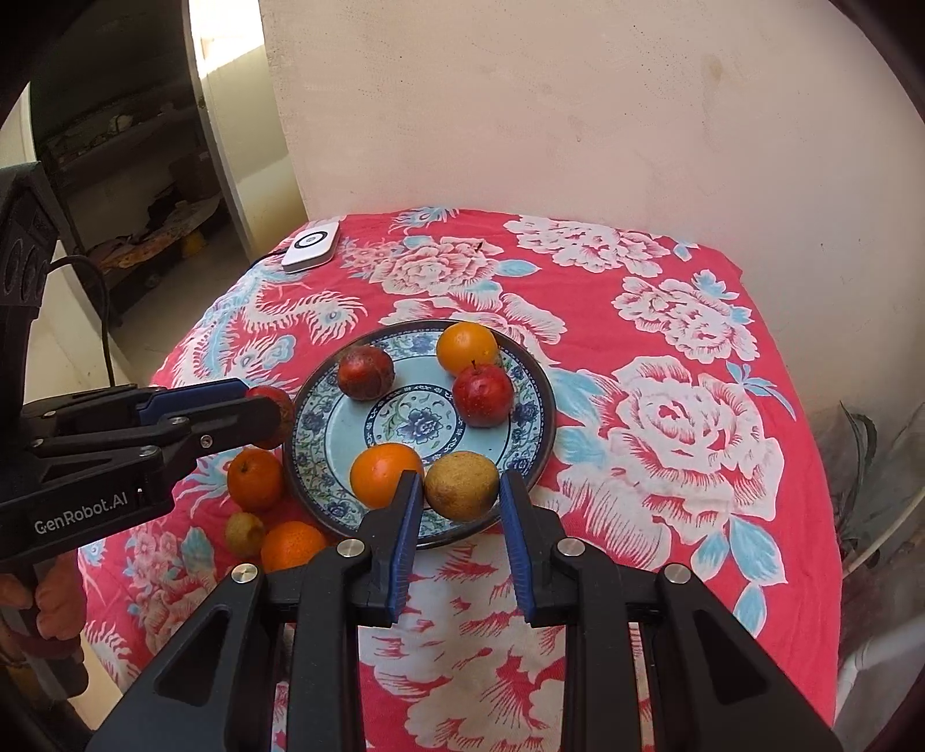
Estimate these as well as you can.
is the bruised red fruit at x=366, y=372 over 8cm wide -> no
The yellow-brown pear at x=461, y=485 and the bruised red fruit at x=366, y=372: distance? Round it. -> They're about 10cm apart.
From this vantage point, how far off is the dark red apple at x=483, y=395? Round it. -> Around 17cm.
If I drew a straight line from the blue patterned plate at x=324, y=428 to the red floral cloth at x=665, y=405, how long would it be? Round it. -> Somewhere around 20cm.
